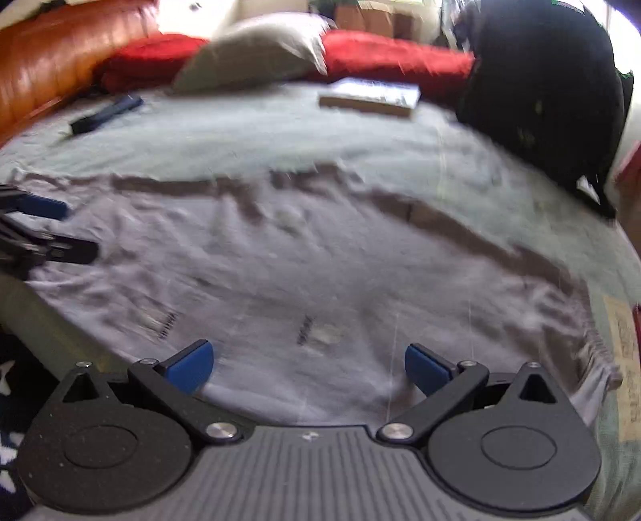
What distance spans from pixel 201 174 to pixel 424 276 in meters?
0.23

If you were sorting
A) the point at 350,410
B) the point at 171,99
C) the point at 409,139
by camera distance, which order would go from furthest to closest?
1. the point at 171,99
2. the point at 409,139
3. the point at 350,410

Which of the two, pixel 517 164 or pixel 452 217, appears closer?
pixel 452 217

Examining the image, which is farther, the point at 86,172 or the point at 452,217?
the point at 86,172

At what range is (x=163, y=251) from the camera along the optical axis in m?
0.19

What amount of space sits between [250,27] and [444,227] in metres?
0.86

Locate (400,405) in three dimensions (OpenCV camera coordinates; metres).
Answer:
(0.045, 0.066, 0.136)

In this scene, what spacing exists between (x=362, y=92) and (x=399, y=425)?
2.053 ft

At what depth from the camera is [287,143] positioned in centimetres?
33.6

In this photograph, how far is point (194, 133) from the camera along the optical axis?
0.37m

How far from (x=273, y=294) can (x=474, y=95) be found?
61.8 cm

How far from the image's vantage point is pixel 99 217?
22.2cm

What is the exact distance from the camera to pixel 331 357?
0.15 meters

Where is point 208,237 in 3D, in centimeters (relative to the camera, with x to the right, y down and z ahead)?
(-7.3, -2.7, 20.4)

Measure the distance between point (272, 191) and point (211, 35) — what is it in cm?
244.0

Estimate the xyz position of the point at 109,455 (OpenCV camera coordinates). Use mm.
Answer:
(-40, 36, 41)

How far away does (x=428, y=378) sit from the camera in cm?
10.2

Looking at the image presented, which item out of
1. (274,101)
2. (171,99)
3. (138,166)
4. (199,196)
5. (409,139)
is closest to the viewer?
(199,196)

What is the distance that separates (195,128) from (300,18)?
77.1 centimetres

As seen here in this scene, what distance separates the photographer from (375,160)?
311mm

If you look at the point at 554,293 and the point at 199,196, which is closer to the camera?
the point at 554,293

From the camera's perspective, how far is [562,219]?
0.29 metres

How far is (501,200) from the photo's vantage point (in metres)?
0.29
